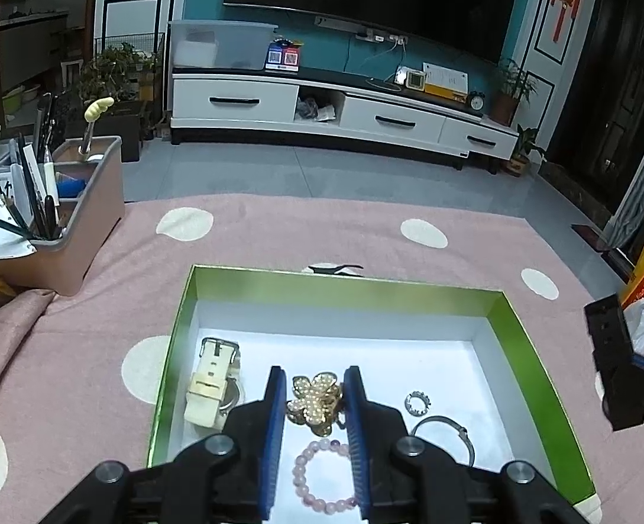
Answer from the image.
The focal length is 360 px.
1. Looking at this photo, what's the depth of the spot at pixel (306,102), in metres? Tell me briefly.
About 1.72 metres.
2. I'd like the distance from the camera to the spot at pixel (300,193). [metres] Answer in a sentence.
I'd say 1.45 metres.
3. Estimate how far from the lens the spot at pixel (556,367) is. [metres] Tell me briefly.
Depth: 0.35 metres.
4. Looking at this photo, is the spot at pixel (262,51) or the spot at pixel (412,95) farther from where the picture was taken? Answer in a sentence.
The spot at pixel (412,95) is more distant.
